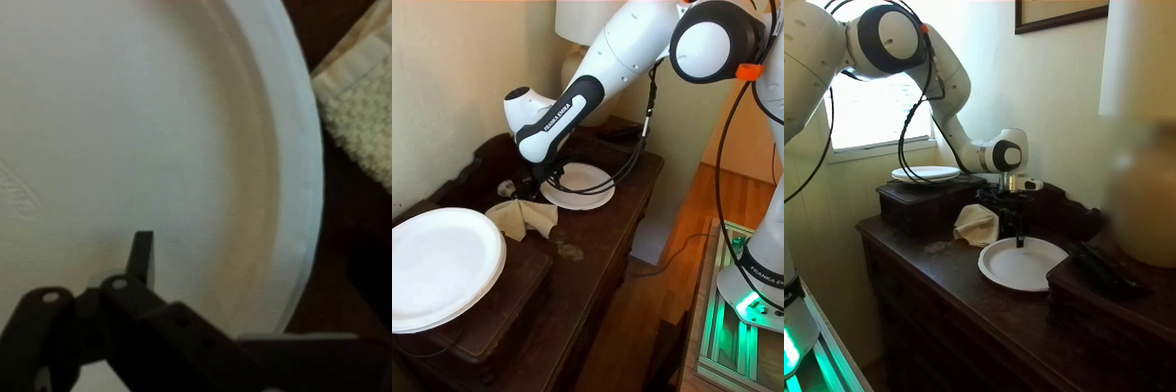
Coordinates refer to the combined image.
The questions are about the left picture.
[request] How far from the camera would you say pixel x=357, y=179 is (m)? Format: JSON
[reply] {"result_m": 0.158}
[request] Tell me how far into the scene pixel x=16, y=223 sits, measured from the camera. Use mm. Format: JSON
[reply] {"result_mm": 182}
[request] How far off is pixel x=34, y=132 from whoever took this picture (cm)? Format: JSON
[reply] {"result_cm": 17.0}
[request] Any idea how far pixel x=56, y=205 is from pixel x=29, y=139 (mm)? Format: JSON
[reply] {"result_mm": 31}
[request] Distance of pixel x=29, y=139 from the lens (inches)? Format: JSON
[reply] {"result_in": 6.7}
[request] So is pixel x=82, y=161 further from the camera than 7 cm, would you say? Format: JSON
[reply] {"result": true}
